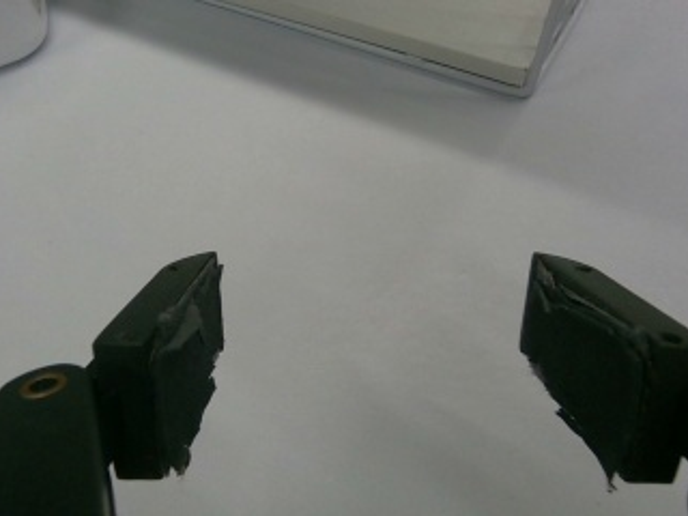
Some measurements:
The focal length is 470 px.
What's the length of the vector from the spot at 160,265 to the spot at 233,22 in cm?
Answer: About 16.7 centimeters apart.
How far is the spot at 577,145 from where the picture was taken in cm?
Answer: 20.7 centimeters.
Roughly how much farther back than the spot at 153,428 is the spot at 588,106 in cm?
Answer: Roughly 15.1 centimeters.
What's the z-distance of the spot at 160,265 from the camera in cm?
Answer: 19.1 centimeters, roughly.
